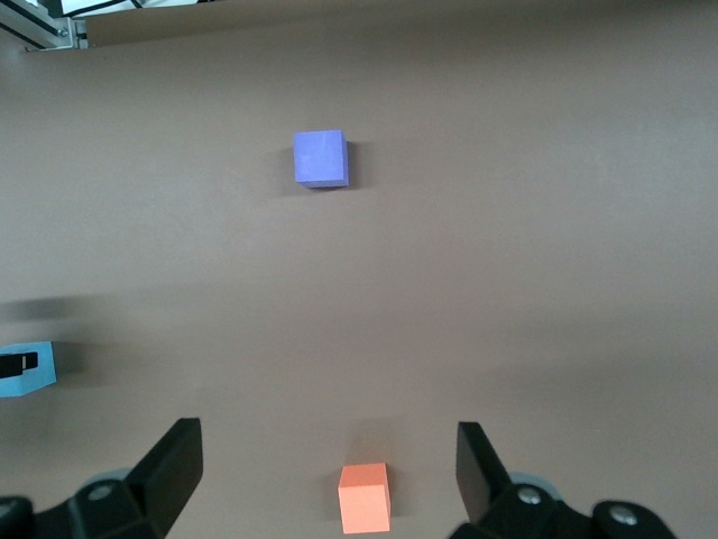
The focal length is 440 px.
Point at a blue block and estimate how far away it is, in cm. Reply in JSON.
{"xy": [320, 151], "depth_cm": 52.7}
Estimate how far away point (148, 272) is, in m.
0.614
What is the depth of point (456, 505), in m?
0.609
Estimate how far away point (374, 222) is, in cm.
58.7
